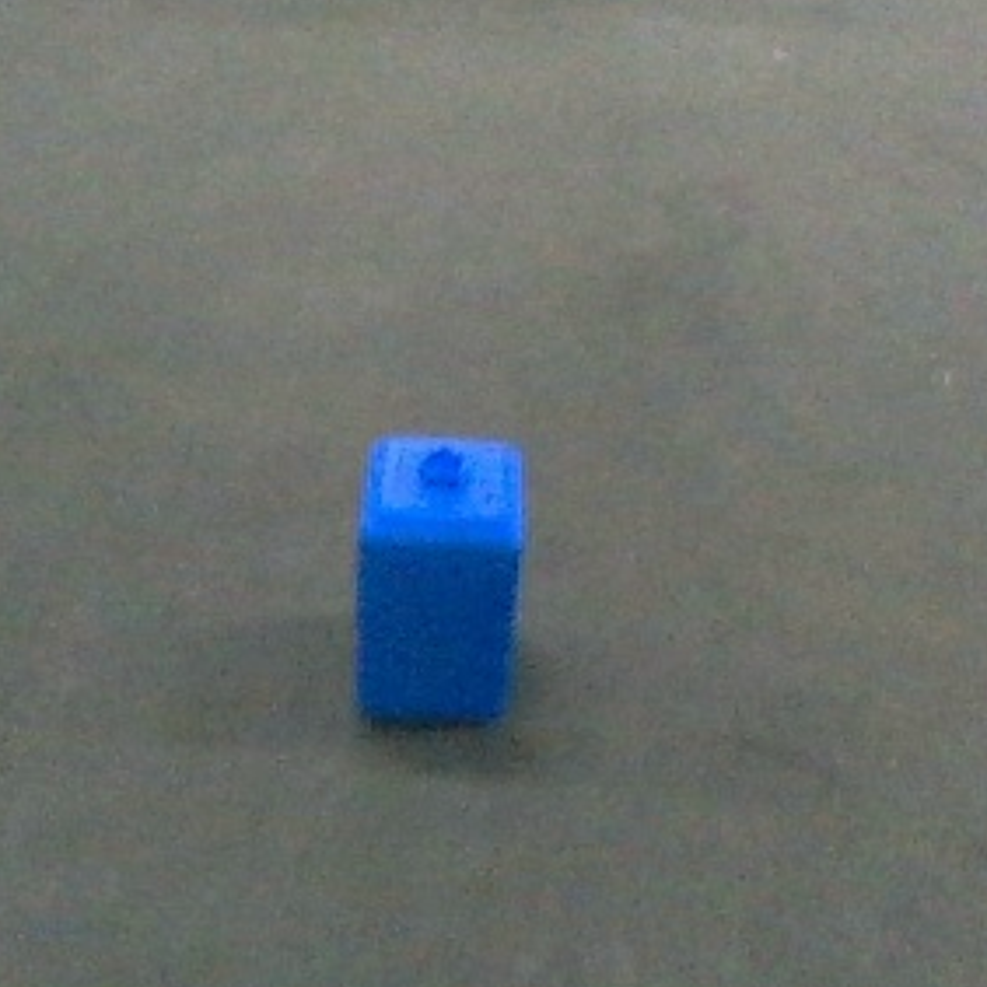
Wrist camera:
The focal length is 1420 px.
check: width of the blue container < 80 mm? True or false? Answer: true
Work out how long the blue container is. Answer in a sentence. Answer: In real life, the blue container is about 84 mm long.
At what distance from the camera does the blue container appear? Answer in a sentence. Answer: Looking through the camera, the blue container is about 382 mm away.
